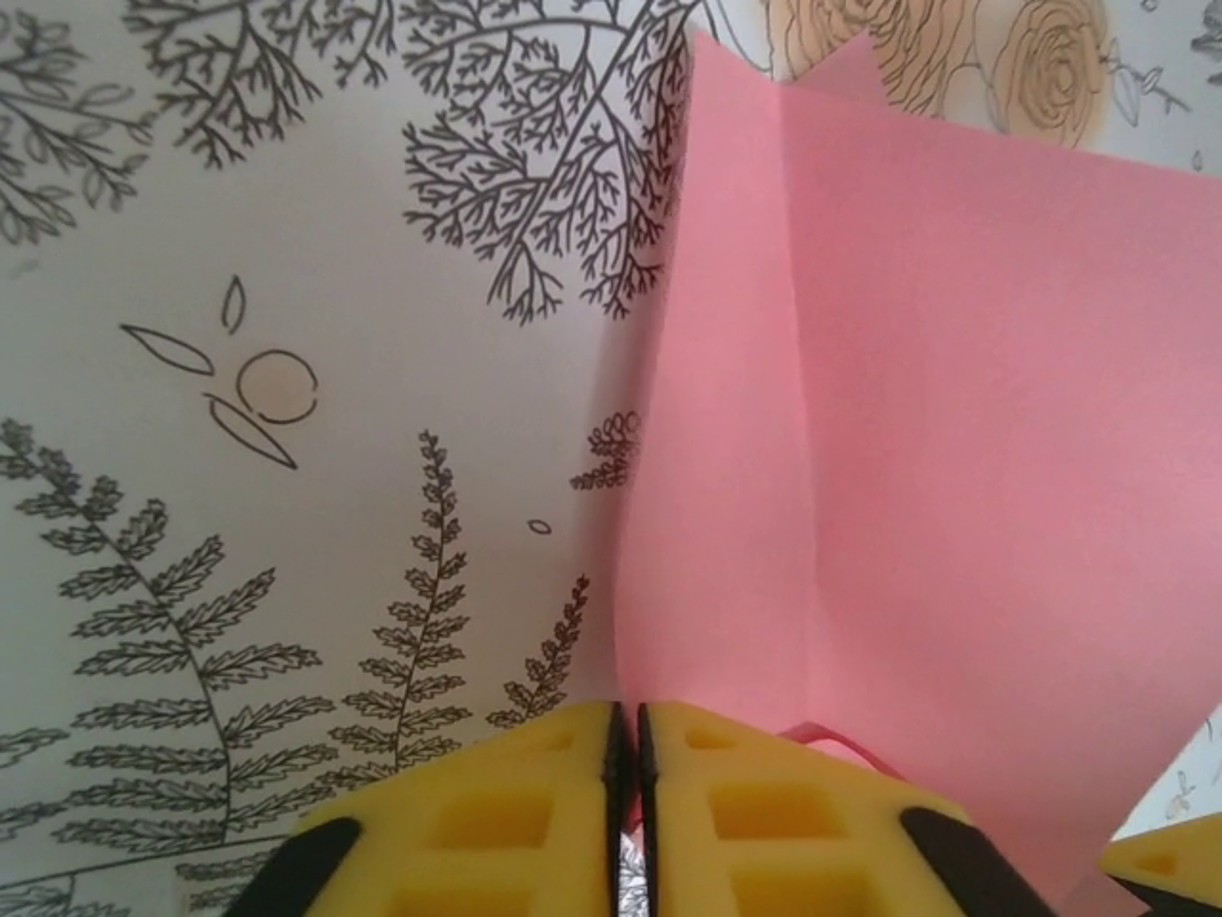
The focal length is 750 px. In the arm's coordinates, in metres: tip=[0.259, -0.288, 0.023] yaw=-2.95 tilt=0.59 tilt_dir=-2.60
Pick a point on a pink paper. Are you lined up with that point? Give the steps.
Pink paper: at (923, 530)
Going straight down, the gripper lands at: (594, 696)
Error right in the image ≈ 0.045 m
Error up in the image ≈ 0.020 m
Image right, in the arm's axes = (cos(yaw), sin(yaw)) = (cos(-2.95), sin(-2.95)) = (-0.982, -0.190)
Image up, in the arm's axes = (-sin(yaw), cos(yaw)) = (0.190, -0.982)
Move = error right · image right + error up · image up = 0.045 · (-0.982, -0.190) + 0.020 · (0.190, -0.982) = (-0.040, -0.028) m
Target = tip + move = (0.259, -0.288) + (-0.040, -0.028) = (0.219, -0.316) m
Length of the move = √((-0.040)² + (-0.028)²) = 0.049 m
Lined up (within 0.02 m)? 0.049 ≥ 0.02, so no
